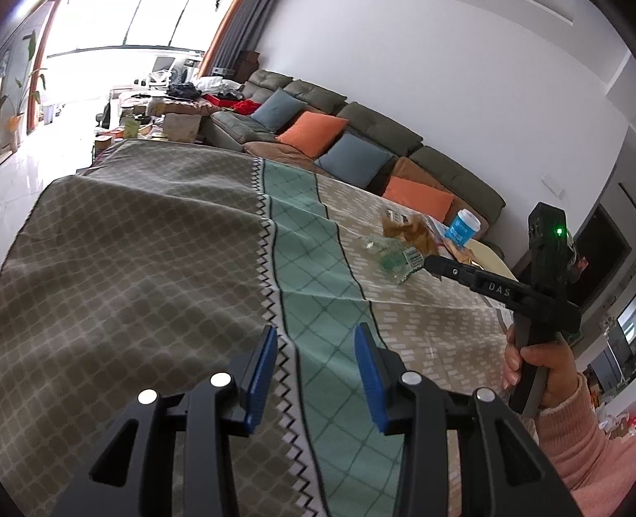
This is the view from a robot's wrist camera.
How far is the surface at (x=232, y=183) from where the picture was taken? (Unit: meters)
0.257 meters

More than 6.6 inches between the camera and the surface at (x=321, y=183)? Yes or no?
Yes

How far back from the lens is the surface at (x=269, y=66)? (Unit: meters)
2.388 meters

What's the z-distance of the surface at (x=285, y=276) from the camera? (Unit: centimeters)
20.1 centimeters

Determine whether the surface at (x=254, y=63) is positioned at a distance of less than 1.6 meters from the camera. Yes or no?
No

